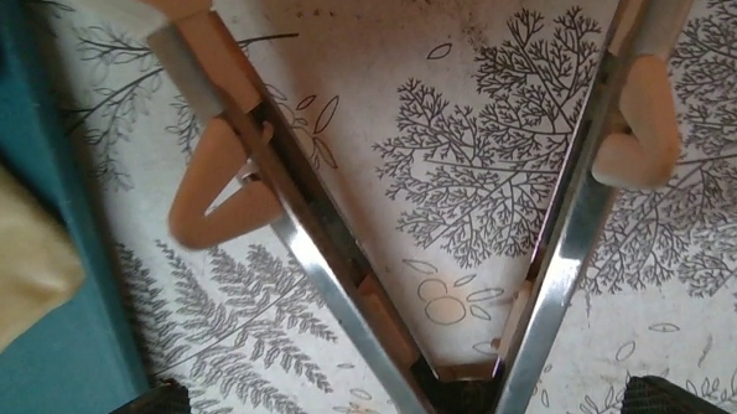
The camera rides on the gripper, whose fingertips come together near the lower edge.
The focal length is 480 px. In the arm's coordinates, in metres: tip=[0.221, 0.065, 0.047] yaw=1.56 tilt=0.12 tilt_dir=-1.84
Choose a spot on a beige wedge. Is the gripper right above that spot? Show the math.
Beige wedge: at (31, 264)
Going straight down, the gripper lands at: (423, 296)
Offset right in the picture ≈ -0.099 m
Offset up in the picture ≈ 0.015 m
Picture right, in the arm's axes = (cos(yaw), sin(yaw)) = (cos(1.56), sin(1.56)) = (0.011, 1.000)
Picture up, in the arm's axes = (-sin(yaw), cos(yaw)) = (-1.000, 0.011)
Move = offset right · picture right + offset up · picture up = -0.099 · (0.011, 1.000) + 0.015 · (-1.000, 0.011) = (-0.016, -0.099) m
Target = tip + move = (0.221, 0.065) + (-0.016, -0.099) = (0.205, -0.034) m
Length of the move = √((-0.016)² + (-0.099)²) = 0.100 m
Lined up (within 0.02 m)? 0.100 ≥ 0.02, so no
